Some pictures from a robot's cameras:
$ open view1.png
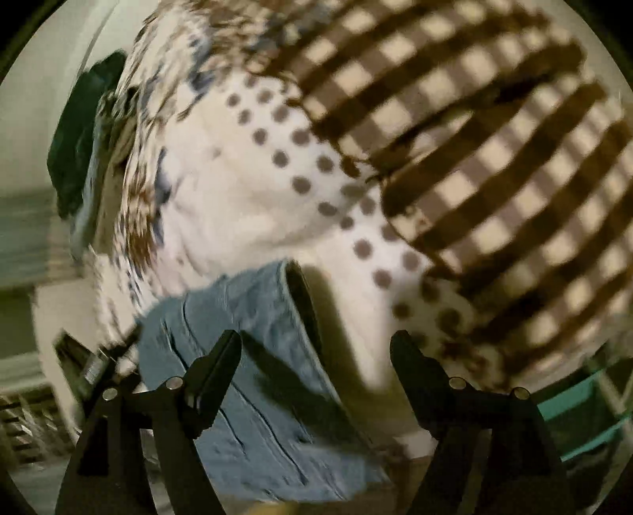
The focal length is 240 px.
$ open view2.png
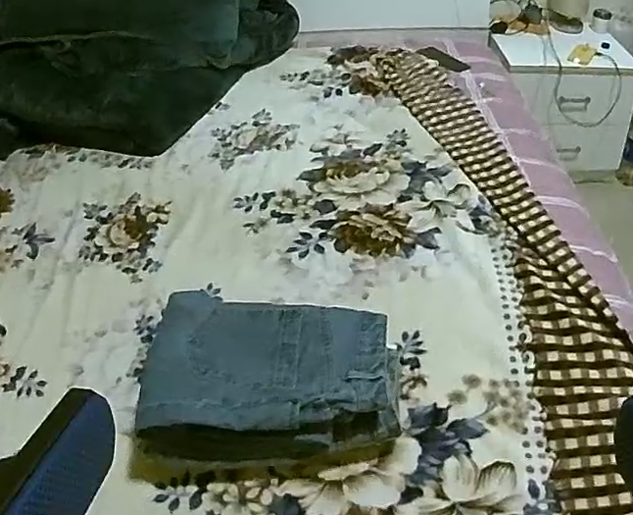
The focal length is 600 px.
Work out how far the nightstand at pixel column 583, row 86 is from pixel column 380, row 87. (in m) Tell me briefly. They're about 0.665 meters apart.
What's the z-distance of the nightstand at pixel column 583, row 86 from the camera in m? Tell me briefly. It's roughly 1.606 meters from the lens.
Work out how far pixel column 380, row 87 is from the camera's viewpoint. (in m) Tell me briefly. That's 1.479 meters.
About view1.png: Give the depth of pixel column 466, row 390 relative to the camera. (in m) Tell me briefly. The camera is 0.061 meters from pixel column 466, row 390.
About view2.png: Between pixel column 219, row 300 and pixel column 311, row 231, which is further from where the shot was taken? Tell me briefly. My answer is pixel column 311, row 231.
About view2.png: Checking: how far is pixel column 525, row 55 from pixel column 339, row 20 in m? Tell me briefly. roughly 0.580 meters
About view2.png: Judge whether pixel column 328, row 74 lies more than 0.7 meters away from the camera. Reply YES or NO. YES
